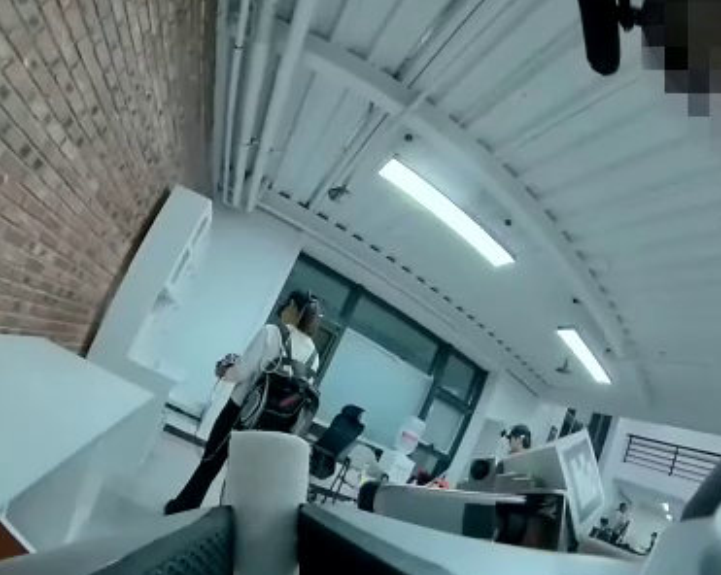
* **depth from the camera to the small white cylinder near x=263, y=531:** 7.4 centimetres.
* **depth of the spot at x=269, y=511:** 7.8 centimetres.
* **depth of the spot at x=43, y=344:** 75.0 centimetres.
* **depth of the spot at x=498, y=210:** 238.3 centimetres.
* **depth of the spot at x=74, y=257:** 97.6 centimetres.
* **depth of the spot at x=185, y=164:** 185.7 centimetres.
